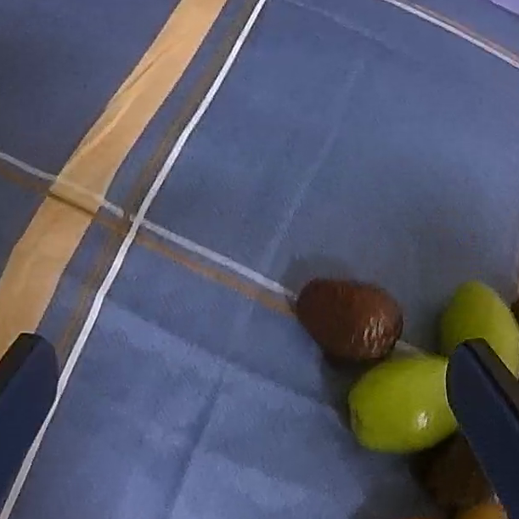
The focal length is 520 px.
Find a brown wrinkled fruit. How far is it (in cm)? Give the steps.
Location: (354, 320)
Edges: (296, 316), (401, 324)
Size in the image = √((401 − 296)² + (324 − 316)²) = 105 px
Real size ≈ 4.3 cm
Depth = focal length × real size ÷ size in the image = 520 × 4.3 ÷ 105 = 21.3 cm
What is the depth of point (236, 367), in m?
0.20
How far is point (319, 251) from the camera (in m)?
0.24
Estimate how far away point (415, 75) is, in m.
0.30
